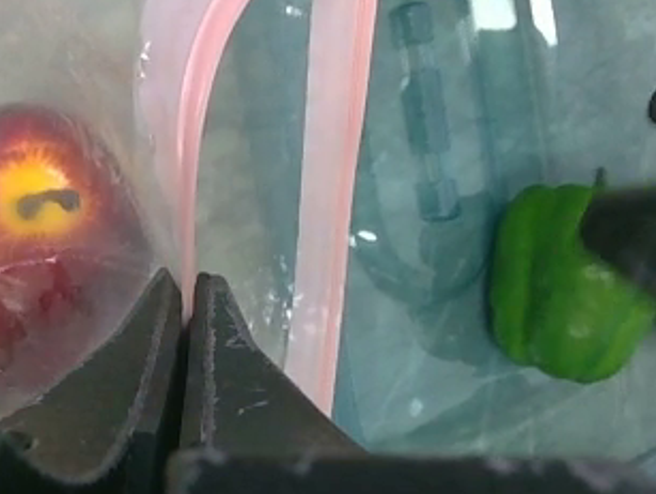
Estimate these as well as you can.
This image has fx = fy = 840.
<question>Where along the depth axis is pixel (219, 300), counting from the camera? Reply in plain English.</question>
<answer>From the lens, pixel (219, 300) is about 0.127 m away.</answer>
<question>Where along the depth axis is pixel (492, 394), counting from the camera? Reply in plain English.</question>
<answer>From the lens, pixel (492, 394) is about 0.436 m away.</answer>
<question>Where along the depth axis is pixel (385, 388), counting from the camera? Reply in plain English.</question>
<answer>From the lens, pixel (385, 388) is about 0.396 m away.</answer>
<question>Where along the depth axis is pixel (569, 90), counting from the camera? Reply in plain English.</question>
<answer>From the lens, pixel (569, 90) is about 0.473 m away.</answer>
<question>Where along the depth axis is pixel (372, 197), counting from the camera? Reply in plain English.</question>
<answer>From the lens, pixel (372, 197) is about 0.393 m away.</answer>
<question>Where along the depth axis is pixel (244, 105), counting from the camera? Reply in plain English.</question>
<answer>From the lens, pixel (244, 105) is about 0.353 m away.</answer>
